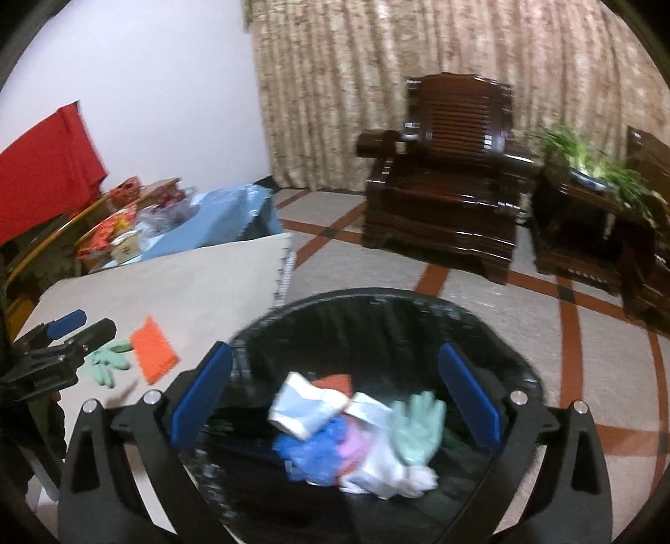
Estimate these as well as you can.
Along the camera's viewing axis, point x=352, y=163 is 2064 mm out.
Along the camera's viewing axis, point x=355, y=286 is 1162 mm out.
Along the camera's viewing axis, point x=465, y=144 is 1260 mm out.
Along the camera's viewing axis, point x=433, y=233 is 1118 mm out.
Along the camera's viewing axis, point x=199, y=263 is 524 mm out.
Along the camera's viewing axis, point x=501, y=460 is 40 mm out.
